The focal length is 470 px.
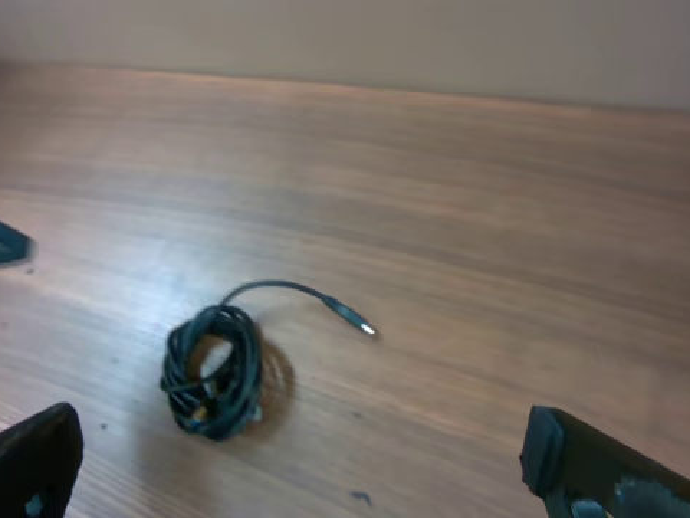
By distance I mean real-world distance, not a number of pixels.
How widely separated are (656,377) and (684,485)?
37.4 cm

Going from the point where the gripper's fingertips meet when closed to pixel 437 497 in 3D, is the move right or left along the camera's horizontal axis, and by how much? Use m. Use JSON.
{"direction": "right", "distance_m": 0.077}

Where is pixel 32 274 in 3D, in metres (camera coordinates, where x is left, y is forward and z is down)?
(0.377, 0.531, 0.018)

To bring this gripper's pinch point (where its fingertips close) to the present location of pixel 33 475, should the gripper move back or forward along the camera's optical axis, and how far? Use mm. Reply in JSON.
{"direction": "back", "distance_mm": 20}

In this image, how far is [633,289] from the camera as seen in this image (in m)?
0.42

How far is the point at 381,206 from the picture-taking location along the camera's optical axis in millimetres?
504

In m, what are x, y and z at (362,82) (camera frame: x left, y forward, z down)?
(-0.022, 0.605, -0.228)

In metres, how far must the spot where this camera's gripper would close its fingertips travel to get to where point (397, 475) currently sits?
0.31

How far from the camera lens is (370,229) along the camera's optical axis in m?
0.49

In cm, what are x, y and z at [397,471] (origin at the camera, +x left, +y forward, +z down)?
(-4.1, 37.1, 16.7)

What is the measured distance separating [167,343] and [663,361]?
0.42m

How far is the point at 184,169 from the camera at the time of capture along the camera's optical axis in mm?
581

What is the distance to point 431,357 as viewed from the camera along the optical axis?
0.41m

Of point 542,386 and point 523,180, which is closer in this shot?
point 542,386

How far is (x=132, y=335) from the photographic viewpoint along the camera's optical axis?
46.8 centimetres

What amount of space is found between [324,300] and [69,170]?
428 millimetres

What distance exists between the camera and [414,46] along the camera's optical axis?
0.54m

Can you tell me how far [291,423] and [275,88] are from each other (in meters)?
0.44

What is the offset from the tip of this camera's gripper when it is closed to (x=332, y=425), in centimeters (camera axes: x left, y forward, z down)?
(0.4, 30.1, 10.6)

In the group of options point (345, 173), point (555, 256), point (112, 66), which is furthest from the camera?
point (112, 66)

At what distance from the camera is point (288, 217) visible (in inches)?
20.27

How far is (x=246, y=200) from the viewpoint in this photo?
53.8 cm

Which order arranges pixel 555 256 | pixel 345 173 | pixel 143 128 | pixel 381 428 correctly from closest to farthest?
pixel 381 428 < pixel 555 256 < pixel 345 173 < pixel 143 128

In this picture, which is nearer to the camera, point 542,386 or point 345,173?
point 542,386

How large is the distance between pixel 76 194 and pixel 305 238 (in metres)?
0.33

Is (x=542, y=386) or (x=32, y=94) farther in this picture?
(x=32, y=94)

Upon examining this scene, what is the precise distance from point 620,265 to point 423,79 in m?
0.30
